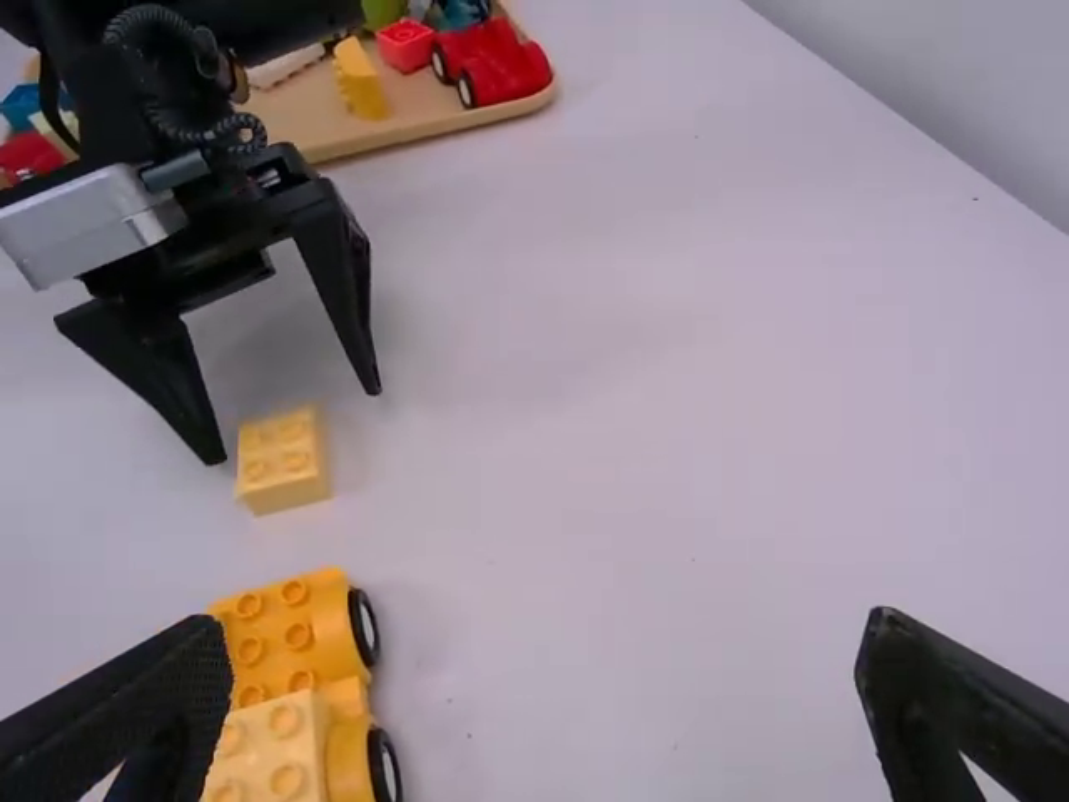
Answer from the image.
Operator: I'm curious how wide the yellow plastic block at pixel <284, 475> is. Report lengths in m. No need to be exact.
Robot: approx. 0.03 metres
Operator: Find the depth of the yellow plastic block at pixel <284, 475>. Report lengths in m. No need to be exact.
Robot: approx. 0.26 metres
